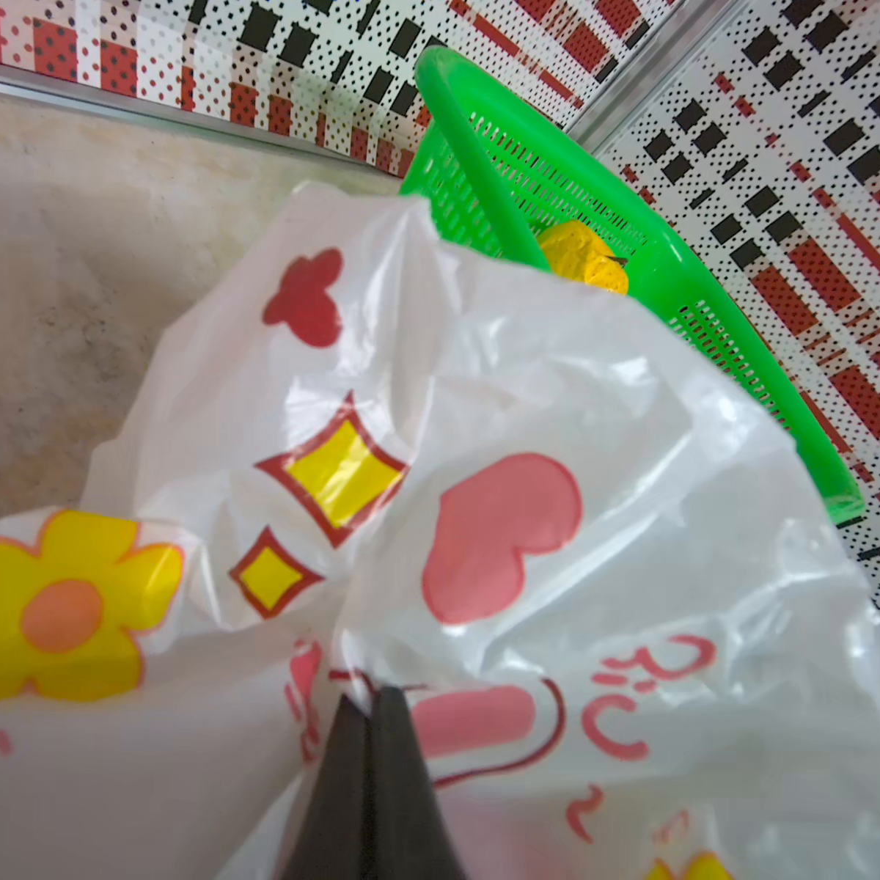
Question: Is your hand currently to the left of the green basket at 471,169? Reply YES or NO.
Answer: YES

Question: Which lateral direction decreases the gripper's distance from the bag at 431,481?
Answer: Right

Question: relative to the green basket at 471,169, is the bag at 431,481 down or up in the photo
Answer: Down

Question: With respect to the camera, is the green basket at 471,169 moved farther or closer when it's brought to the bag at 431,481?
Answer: Closer

